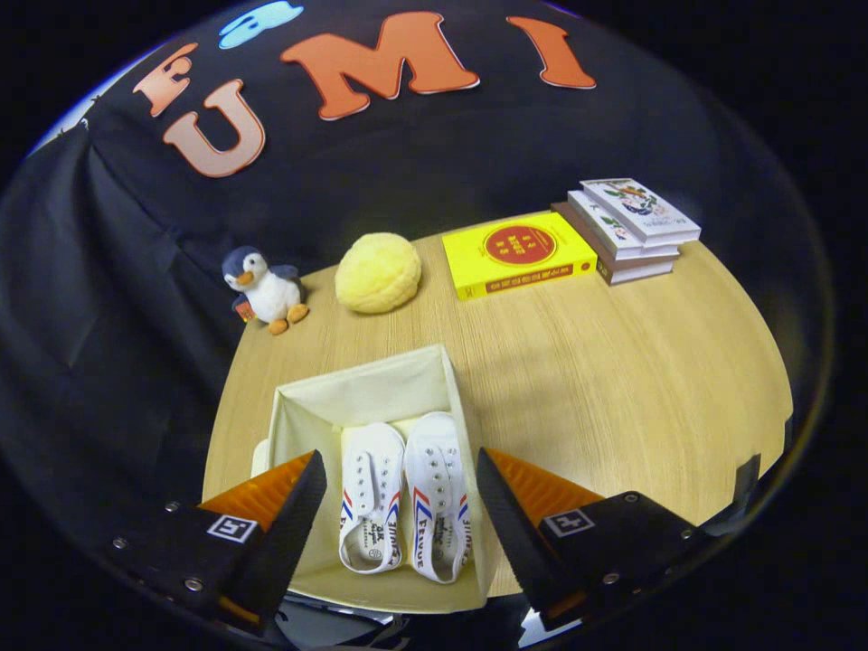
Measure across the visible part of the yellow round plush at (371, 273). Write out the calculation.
Actual size ≈ 14.3 cm
Edge pixels: (336, 273), (420, 273)
Size in the image = 420 − 336 = 84 px
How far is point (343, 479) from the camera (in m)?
0.306
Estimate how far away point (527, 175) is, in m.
0.539
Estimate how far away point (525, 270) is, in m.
0.431
